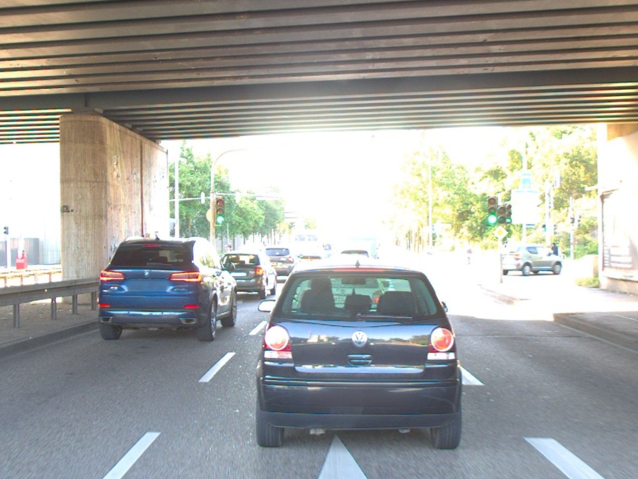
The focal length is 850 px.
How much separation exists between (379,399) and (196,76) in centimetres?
1389

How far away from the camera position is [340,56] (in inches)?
670

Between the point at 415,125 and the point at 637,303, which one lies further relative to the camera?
the point at 415,125

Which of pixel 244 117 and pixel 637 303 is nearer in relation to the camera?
pixel 637 303

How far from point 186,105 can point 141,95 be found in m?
1.25

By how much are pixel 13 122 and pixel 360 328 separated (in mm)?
21842

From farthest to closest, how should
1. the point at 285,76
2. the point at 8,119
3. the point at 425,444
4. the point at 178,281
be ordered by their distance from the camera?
1. the point at 8,119
2. the point at 285,76
3. the point at 178,281
4. the point at 425,444

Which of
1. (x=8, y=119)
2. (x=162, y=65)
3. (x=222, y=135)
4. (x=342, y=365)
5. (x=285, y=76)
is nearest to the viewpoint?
(x=342, y=365)

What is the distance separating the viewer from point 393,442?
21.7 ft

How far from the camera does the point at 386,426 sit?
234 inches

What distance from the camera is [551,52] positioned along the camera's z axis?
17037mm

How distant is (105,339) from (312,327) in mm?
8997

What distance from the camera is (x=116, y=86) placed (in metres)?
19.8

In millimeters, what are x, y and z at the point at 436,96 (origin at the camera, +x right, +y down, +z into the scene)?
(3035, -3537, 22191)

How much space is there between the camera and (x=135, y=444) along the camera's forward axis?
22.3 feet

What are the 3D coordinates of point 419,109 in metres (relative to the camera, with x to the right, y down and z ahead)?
(2.83, -3.51, 24.18)

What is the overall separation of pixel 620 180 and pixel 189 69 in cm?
1309

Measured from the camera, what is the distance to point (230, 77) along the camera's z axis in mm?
19245

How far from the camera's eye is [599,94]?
2244cm

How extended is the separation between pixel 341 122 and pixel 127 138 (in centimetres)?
659

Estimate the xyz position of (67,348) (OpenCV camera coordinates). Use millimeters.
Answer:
(-3983, 1642, 13419)

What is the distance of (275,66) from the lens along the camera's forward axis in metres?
18.1

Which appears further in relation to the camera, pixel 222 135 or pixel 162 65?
pixel 222 135
